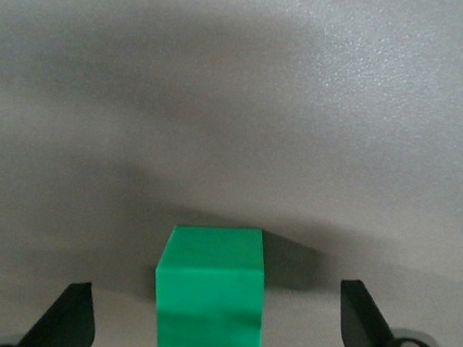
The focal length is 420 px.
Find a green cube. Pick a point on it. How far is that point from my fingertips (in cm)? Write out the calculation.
Where the fingertips would meet: at (217, 288), depth: about 16.4 cm
Green cube: at (210, 272), depth: about 13.3 cm
Ahead = object depth - fingertip depth = 13.3 - 16.4 = -3.1 cm
Right of the fingertips: about 0.0 cm
Down from the fingertips: about -1.7 cm
Total distance = sqrt(ahead^2 + right^2 + down^2) = sqrt((-3.1)^2 + 0.0^2 + (-1.7)^2) = 3.5 cm
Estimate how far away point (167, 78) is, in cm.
15.3
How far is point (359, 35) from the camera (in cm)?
14.8
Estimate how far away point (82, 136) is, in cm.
15.8
